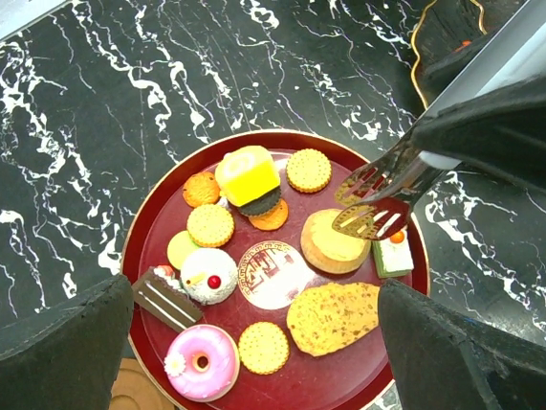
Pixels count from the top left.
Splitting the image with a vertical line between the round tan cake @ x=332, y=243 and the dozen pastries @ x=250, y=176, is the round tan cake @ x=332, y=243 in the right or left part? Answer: Right.
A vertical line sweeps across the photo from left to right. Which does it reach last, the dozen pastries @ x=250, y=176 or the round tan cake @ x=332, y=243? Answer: The round tan cake.
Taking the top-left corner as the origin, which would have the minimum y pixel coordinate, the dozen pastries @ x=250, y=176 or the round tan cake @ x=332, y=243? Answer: The dozen pastries.
